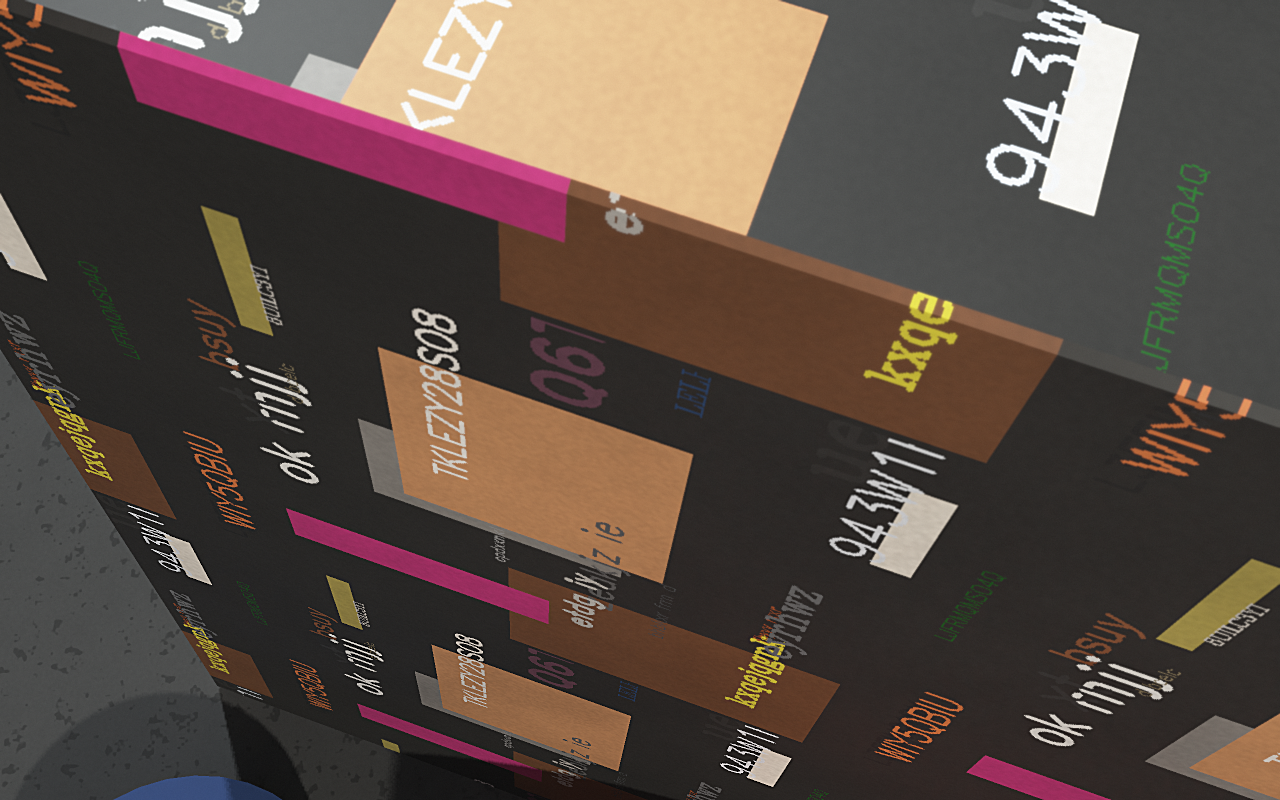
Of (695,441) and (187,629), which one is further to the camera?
(187,629)

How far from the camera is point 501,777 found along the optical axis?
10.90 inches

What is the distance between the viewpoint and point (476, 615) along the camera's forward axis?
0.647 feet

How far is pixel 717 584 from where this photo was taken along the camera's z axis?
6.28 inches

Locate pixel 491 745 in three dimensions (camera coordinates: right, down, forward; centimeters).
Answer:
(-2.5, 5.8, 25.8)

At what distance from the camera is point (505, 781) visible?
0.28 meters

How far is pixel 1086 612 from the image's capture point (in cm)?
13.6

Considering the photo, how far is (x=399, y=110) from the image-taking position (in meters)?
0.11

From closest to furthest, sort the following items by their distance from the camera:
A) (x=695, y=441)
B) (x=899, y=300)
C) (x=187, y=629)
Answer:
(x=899, y=300), (x=695, y=441), (x=187, y=629)

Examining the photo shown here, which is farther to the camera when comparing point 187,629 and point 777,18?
point 187,629

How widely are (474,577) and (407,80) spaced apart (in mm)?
88

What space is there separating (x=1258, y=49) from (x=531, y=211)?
56mm

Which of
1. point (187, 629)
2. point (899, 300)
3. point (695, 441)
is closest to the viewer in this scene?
point (899, 300)

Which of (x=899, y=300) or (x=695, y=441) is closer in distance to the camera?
(x=899, y=300)

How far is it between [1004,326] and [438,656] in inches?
5.35

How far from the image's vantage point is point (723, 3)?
11.3 cm

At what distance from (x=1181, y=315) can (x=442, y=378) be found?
0.07m

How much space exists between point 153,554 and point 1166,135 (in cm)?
16.4

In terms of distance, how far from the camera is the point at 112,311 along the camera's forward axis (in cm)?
15.1

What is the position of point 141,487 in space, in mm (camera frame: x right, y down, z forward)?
(-65, 11, 198)

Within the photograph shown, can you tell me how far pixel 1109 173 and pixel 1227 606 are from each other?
4.0 cm

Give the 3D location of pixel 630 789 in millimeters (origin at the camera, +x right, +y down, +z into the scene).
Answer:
(-2, 64, 251)

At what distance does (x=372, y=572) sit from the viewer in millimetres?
196
